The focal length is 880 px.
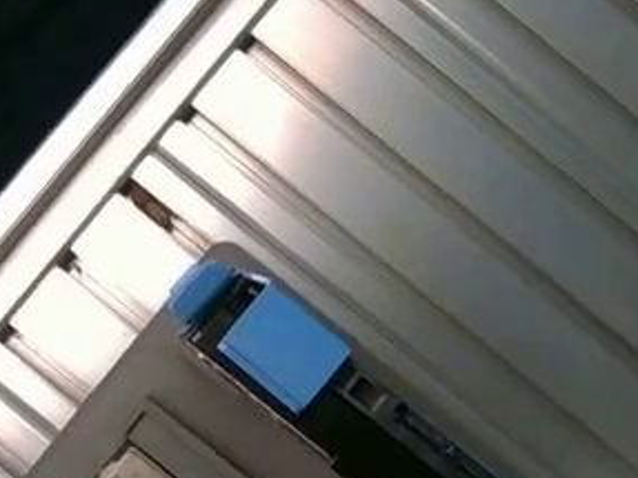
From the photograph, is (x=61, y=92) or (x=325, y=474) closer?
(x=325, y=474)

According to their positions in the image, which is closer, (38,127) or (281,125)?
(281,125)

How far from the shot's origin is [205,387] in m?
0.356

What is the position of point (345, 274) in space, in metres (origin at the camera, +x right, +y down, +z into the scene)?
(0.011, 0.015, 0.373)

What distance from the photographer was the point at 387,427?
0.699ft

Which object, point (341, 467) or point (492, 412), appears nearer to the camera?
point (341, 467)

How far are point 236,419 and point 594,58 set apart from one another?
0.715ft

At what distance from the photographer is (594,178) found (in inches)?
15.10

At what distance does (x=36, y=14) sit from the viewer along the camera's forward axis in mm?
1195

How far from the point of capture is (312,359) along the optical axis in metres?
0.209

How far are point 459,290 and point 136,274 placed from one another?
0.136 metres

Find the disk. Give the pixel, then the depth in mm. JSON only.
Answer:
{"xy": [421, 452], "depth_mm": 213}

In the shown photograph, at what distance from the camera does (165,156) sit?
37.3 cm

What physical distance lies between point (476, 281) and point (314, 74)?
0.112m

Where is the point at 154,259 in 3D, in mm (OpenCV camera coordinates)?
(-69, 9, 369)

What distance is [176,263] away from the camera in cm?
36.9

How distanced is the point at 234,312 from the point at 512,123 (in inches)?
8.28

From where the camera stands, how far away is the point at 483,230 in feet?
1.242
